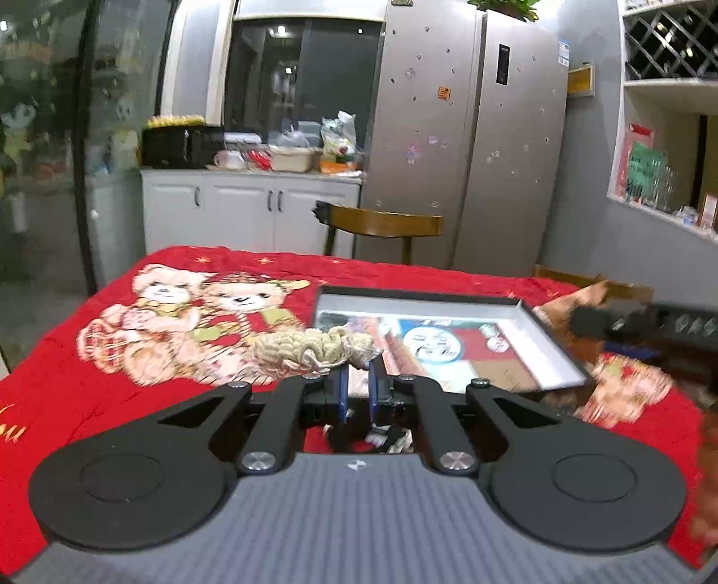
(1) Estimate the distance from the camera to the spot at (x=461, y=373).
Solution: 0.36 m
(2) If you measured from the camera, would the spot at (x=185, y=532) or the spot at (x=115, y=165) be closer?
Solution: The spot at (x=185, y=532)
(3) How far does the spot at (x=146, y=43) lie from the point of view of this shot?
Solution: 1.40 m
